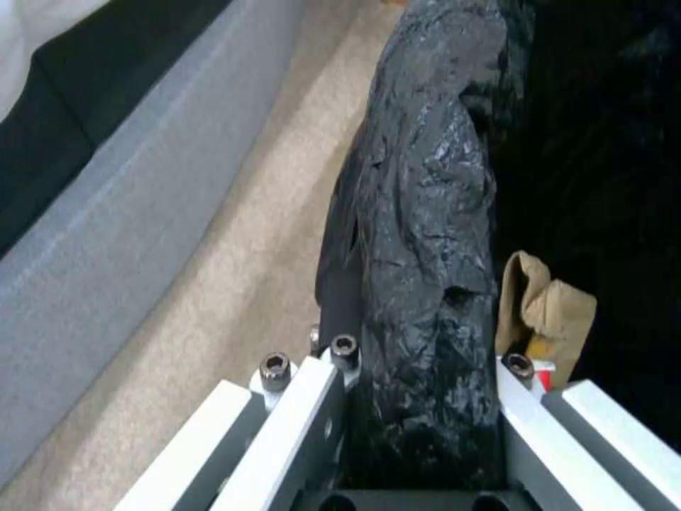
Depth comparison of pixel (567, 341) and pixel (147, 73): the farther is pixel (147, 73).
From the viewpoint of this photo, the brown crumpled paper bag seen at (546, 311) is 221 millimetres away.
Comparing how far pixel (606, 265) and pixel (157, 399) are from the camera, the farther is pixel (157, 399).
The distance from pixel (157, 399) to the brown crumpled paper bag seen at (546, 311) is 470 millimetres.
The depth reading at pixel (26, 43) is 271 millimetres.
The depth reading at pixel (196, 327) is 510 millimetres.
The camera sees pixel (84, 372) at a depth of 454 millimetres.
